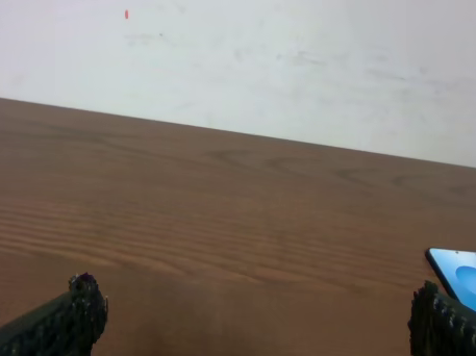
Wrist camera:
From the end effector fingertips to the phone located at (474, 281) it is 35.9 centimeters.
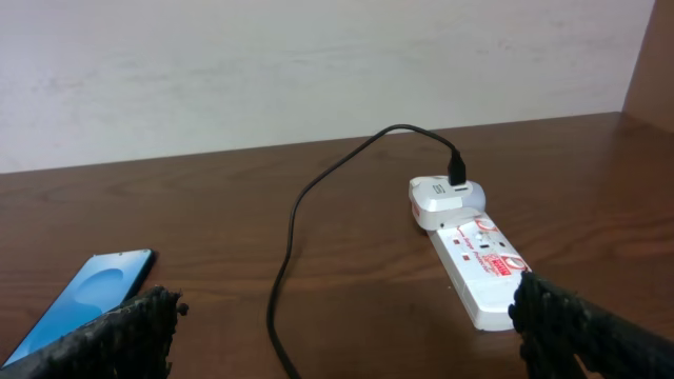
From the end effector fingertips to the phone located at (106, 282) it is 33.5 centimeters.
